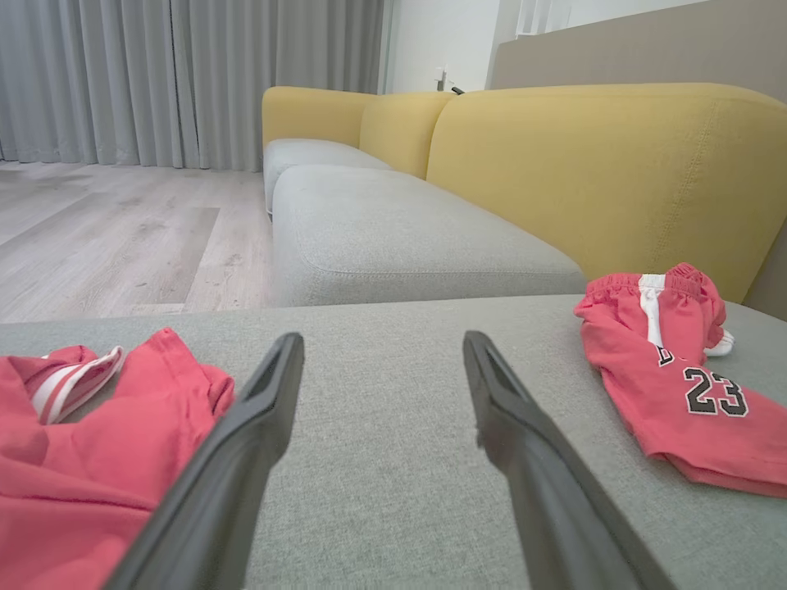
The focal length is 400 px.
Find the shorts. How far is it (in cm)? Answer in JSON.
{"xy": [684, 394], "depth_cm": 25.2}
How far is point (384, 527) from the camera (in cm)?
18.7
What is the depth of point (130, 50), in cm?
268.0
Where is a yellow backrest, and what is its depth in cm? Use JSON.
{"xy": [618, 172], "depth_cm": 74.3}
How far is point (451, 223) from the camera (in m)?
0.81
